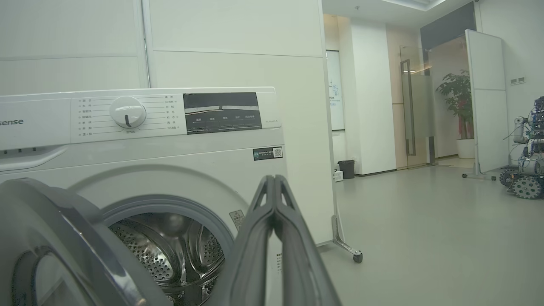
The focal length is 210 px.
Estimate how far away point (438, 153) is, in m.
3.645
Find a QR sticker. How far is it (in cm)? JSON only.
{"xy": [267, 153], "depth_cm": 40.6}
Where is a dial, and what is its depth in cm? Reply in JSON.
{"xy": [127, 111], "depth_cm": 31.6}
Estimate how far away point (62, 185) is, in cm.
29.5
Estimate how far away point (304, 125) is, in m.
1.099
